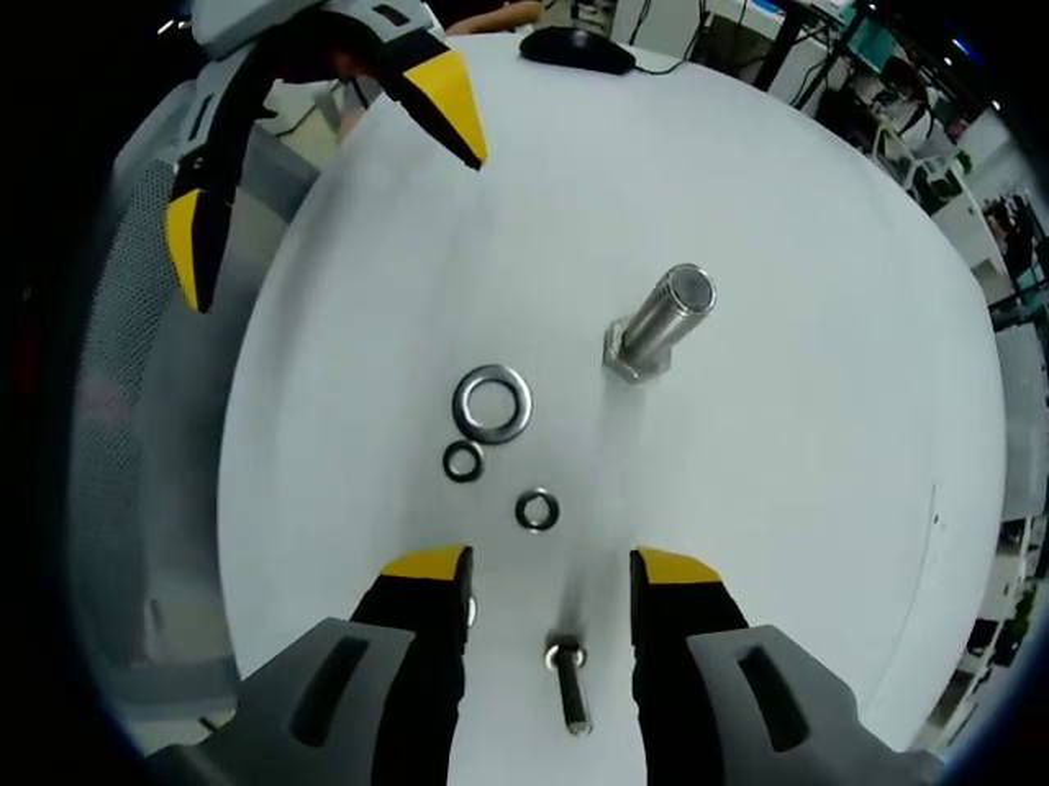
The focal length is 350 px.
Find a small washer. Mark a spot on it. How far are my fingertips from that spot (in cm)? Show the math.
Where the fingertips would meet: pixel (547, 559), depth ~ 12.5 cm
Small washer: pixel (464, 446), depth ~ 15.1 cm
Ahead = object depth - fingertip depth = 15.1 - 12.5 = 2.6 cm
Right of the fingertips ~ -3.6 cm
Down from the fingertips ~ -4.1 cm
Straight-line distance = sqrt(ahead**2 + right**2 + down**2) = sqrt(2.6**2 + (-3.6)**2 + (-4.1)**2) = 6.0 cm
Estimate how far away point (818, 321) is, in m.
0.17
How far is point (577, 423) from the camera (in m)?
0.15
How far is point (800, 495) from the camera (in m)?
0.15
